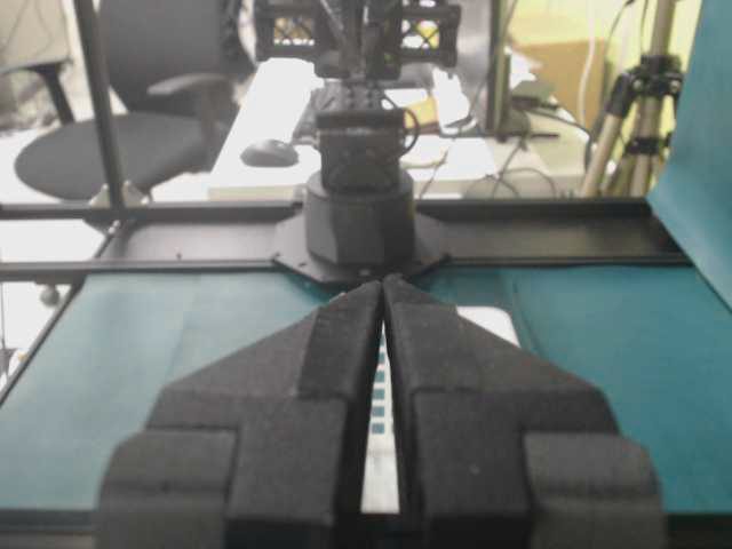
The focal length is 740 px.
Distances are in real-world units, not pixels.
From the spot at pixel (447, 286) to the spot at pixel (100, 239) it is 0.40 m.
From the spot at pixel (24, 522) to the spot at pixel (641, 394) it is 0.43 m.
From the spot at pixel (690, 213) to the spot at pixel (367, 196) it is 0.32 m.
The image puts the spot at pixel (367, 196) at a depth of 0.66 m.
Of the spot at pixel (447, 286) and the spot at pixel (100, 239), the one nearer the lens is the spot at pixel (447, 286).
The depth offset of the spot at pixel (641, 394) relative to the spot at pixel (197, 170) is -1.06 m.
